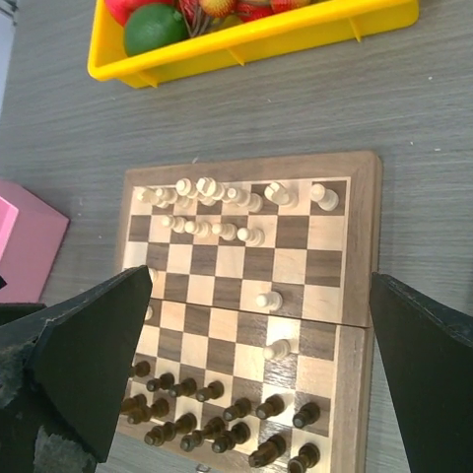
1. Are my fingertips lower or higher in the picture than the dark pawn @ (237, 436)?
The fingertips are higher in the picture.
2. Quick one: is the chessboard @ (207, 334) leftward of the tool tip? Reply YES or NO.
YES
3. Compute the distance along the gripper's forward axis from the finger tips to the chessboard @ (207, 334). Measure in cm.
Estimated 7.9 cm.
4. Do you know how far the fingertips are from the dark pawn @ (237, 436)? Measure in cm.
It measures 22.6 cm.
